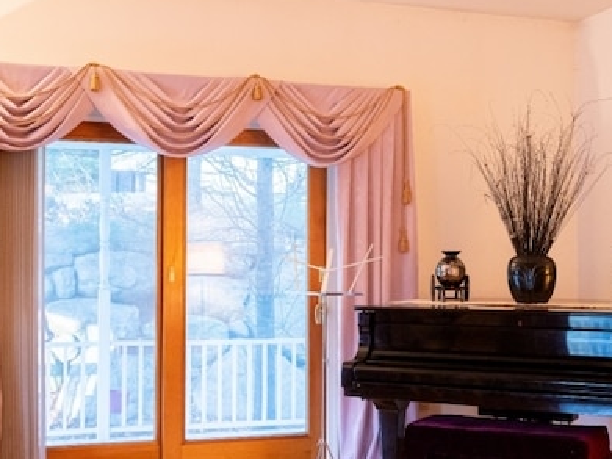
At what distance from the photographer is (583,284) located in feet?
16.9

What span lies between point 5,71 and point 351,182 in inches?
69.8

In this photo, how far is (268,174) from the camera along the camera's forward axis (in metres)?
4.81

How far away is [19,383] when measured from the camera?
13.8ft

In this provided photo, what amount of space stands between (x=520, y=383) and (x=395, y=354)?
58 centimetres

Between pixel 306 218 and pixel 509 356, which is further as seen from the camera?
pixel 306 218

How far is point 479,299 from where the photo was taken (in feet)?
14.0

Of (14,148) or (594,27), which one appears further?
(594,27)

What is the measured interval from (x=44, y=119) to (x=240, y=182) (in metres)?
1.09

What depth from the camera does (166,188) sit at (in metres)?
4.59

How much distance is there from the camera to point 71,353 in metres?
4.59

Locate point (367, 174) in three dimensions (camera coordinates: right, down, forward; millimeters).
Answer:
(323, -289, 4624)

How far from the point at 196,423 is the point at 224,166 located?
1386 millimetres

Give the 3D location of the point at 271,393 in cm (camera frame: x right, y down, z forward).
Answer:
(-19, 91, 483)

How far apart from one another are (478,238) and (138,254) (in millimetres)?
1910

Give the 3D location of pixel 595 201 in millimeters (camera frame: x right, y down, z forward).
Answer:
(1684, -164, 5045)

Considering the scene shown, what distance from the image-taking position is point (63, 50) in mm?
4358

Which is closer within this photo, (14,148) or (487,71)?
(14,148)

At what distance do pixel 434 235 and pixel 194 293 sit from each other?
4.52 feet

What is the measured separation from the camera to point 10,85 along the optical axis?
4165 mm

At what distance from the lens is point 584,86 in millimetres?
5135
